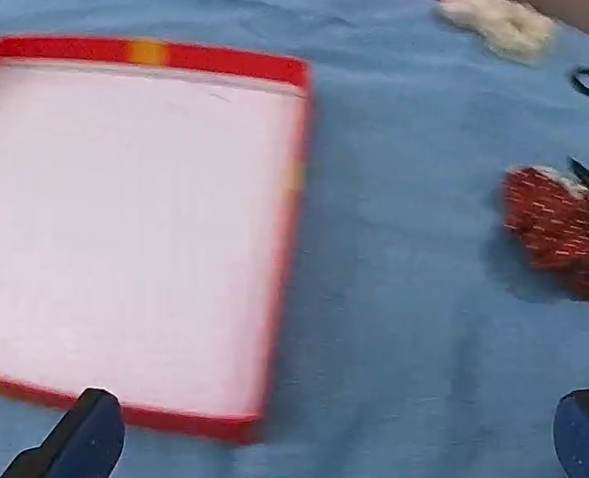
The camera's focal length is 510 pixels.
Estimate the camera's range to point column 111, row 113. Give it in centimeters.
about 33.1 cm
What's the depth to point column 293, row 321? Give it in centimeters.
about 25.1 cm
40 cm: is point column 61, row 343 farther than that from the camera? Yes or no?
no
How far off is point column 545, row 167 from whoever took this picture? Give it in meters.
about 0.351 m
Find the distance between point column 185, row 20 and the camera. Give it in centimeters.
about 43.0 cm
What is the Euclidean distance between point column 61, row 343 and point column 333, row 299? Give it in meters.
about 0.138 m
